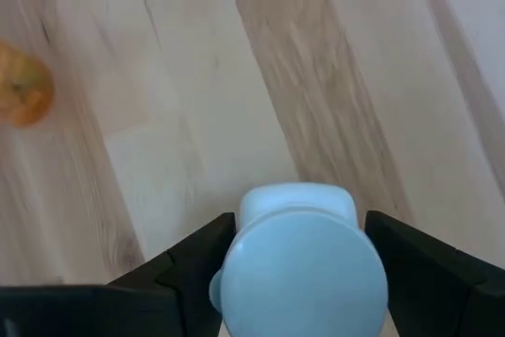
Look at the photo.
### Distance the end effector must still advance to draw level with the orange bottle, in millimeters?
43 millimeters

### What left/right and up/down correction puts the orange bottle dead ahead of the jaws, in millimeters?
Left: 126 millimeters, up: 48 millimeters

